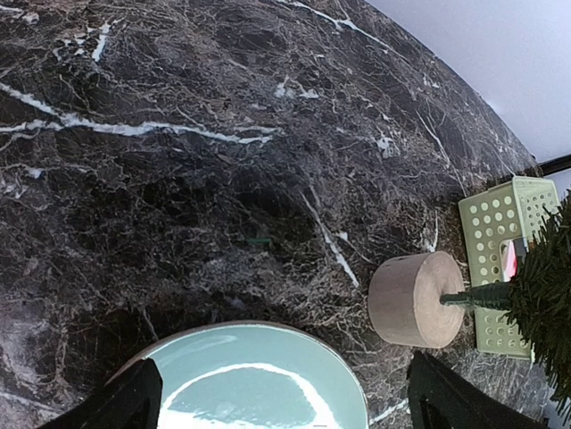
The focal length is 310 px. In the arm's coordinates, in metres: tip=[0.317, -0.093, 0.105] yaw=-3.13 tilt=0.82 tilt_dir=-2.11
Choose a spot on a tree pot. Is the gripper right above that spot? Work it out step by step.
Tree pot: pixel (407, 313)
Spot straight below the gripper: (218, 345)
Gap right in the picture ≈ 0.128 m
Gap up in the picture ≈ 0.011 m
Picture right, in the arm's axes = (cos(yaw), sin(yaw)) = (cos(-3.13), sin(-3.13)) = (-1.000, -0.012)
Picture up, in the arm's axes = (-sin(yaw), cos(yaw)) = (0.012, -1.000)
Move = gap right · picture right + gap up · picture up = 0.128 · (-1.000, -0.012) + 0.011 · (0.012, -1.000) = (-0.128, -0.013) m
Goal = tip + move = (0.317, -0.093) + (-0.128, -0.013) = (0.189, -0.106) m
Length of the move = √((-0.128)² + (-0.013)²) = 0.129 m
Lined up (within 0.02 m)? 0.129 ≥ 0.02, so no
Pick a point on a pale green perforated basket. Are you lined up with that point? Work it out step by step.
Pale green perforated basket: pixel (508, 212)
Spot straight below the gripper: (218, 345)
Gap right in the picture ≈ 0.293 m
Gap up in the picture ≈ 0.097 m
Picture right, in the arm's axes = (cos(yaw), sin(yaw)) = (cos(-3.13), sin(-3.13)) = (-1.000, -0.012)
Picture up, in the arm's axes = (-sin(yaw), cos(yaw)) = (0.012, -1.000)
Move = gap right · picture right + gap up · picture up = 0.293 · (-1.000, -0.012) + 0.097 · (0.012, -1.000) = (-0.292, -0.101) m
Goal = tip + move = (0.317, -0.093) + (-0.292, -0.101) = (0.025, -0.194) m
Length of the move = √((-0.292)² + (-0.101)²) = 0.309 m
Lined up (within 0.02 m)? 0.309 ≥ 0.02, so no
